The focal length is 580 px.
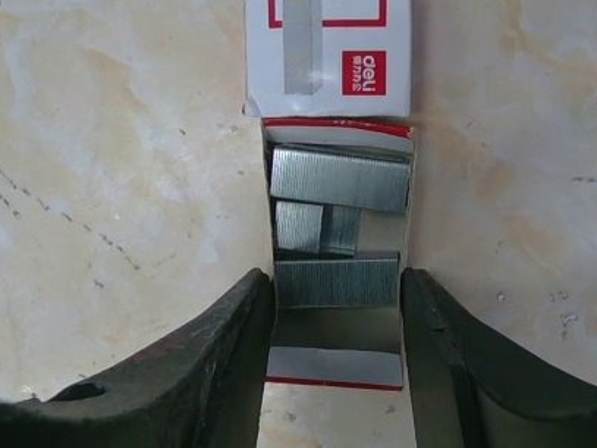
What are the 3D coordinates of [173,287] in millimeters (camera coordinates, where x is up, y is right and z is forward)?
(-17, -34, 162)

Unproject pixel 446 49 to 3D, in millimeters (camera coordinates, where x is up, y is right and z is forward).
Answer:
(43, 36, 137)

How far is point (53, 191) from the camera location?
161mm

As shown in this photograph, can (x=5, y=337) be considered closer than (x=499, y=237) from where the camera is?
No

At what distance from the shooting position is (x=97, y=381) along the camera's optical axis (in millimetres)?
82

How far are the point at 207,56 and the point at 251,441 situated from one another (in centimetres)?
9.1

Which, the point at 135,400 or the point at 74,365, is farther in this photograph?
the point at 74,365

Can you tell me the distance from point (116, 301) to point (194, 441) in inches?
3.94

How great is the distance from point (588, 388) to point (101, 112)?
131 mm

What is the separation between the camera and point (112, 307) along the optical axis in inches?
6.53

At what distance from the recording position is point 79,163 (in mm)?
158

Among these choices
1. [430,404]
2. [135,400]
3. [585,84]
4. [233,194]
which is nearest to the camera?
[135,400]

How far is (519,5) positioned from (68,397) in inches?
4.88

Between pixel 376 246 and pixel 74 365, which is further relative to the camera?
pixel 74 365

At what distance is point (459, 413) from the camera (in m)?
0.07

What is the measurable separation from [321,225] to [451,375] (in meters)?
0.07

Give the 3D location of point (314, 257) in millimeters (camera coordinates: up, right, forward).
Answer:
(-8, 4, 144)

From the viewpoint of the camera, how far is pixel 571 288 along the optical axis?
0.474ft

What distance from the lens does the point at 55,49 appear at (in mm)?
152

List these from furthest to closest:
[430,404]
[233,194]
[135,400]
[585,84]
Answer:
[233,194]
[585,84]
[430,404]
[135,400]

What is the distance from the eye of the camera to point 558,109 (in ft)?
0.44

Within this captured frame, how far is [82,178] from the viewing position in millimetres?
159
